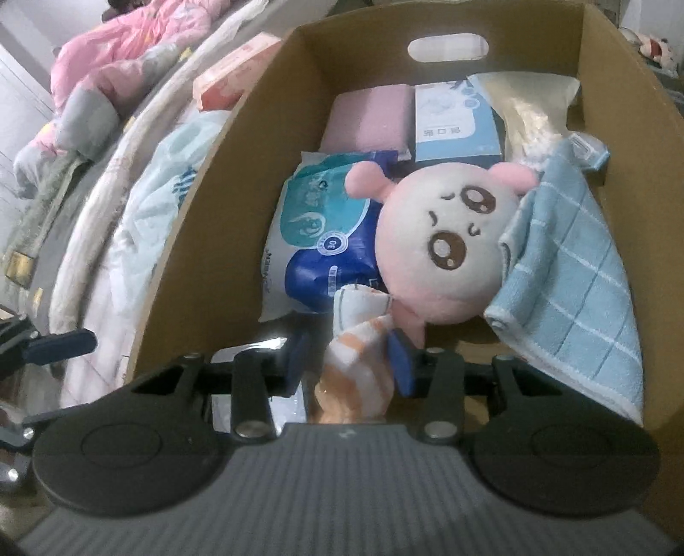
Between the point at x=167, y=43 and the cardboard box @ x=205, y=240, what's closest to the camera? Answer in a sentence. Checking the point at x=167, y=43 against the cardboard box @ x=205, y=240, the one with less depth is the cardboard box @ x=205, y=240.
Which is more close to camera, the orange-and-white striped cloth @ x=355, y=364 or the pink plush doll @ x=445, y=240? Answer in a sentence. Of the orange-and-white striped cloth @ x=355, y=364 and the pink plush doll @ x=445, y=240, the one in front from the camera's view is the orange-and-white striped cloth.
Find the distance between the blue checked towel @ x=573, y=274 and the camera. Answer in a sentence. Looking through the camera, the blue checked towel @ x=573, y=274 is about 15 centimeters away.
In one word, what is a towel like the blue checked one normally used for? Drying
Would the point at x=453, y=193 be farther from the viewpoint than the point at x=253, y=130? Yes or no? no
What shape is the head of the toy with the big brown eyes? Round, like a ball
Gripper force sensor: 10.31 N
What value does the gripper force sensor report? The gripper force sensor reports 10.31 N.
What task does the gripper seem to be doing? It seems to be putting items into a box or taking them out.
